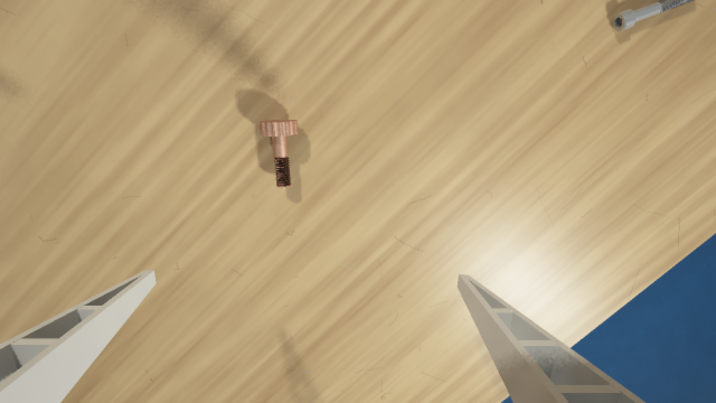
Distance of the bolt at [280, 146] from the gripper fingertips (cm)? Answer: 7.9 cm
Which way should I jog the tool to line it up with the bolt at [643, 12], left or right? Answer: right
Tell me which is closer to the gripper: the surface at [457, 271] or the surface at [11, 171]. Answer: the surface at [457, 271]
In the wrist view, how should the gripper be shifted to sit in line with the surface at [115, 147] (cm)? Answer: left: 10.5 cm, up: 3.7 cm
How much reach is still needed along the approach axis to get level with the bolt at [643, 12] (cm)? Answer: 8.2 cm
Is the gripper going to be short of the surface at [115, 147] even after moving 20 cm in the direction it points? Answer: no
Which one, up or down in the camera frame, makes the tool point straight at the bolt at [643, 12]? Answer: up
